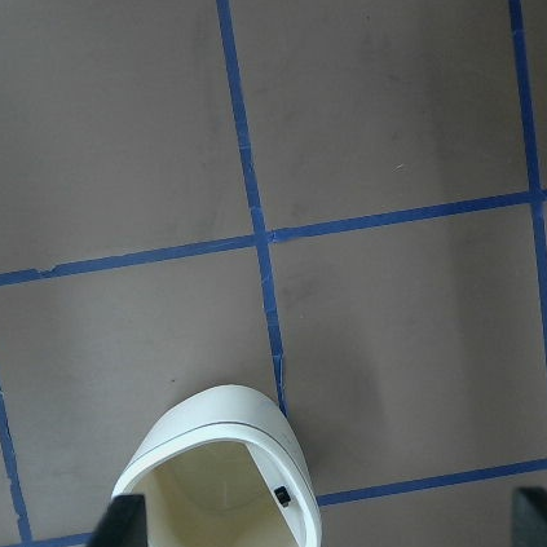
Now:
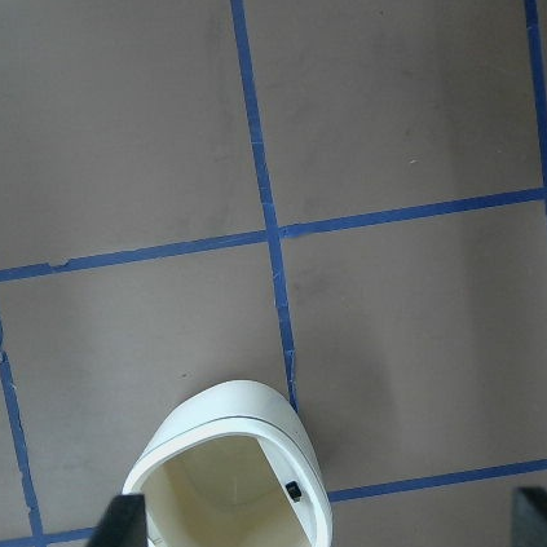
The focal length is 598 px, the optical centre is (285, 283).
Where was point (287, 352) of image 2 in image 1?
[276, 357]
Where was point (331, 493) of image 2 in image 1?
[320, 497]
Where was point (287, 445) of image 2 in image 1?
[276, 450]
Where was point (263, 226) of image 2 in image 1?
[251, 231]
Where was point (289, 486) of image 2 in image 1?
[277, 491]
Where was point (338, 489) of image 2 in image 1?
[327, 493]
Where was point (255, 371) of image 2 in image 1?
[244, 376]
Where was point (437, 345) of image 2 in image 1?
[426, 349]
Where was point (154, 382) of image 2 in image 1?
[143, 387]
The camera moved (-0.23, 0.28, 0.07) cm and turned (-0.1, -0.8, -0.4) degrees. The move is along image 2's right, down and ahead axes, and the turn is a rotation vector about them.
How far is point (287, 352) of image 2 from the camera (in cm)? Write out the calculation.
Match in image 1: (276, 357)
Lens distortion: small
With the camera's turn undone = (276, 357) rotated by (0.1, 0.8, 0.4) degrees = (284, 356)
Parallax in y = 356 - 352 = 4 px, too small to triangulate
Depth ≈ 51.4 cm
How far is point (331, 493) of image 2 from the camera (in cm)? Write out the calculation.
Match in image 1: (320, 497)
Lens distortion: small
With the camera's turn undone = (320, 497) rotated by (0.1, 0.8, 0.4) degrees = (327, 496)
Parallax in x = 327 - 331 = -4 px, too small to triangulate
Depth ≈ 52.9 cm
